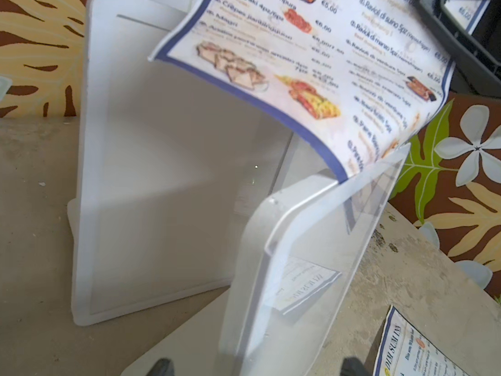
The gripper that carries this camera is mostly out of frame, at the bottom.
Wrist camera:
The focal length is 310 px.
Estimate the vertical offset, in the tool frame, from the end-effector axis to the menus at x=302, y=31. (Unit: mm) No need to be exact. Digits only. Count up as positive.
90
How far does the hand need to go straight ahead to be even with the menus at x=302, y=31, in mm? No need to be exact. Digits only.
117
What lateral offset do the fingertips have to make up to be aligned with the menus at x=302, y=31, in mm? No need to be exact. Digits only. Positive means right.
21
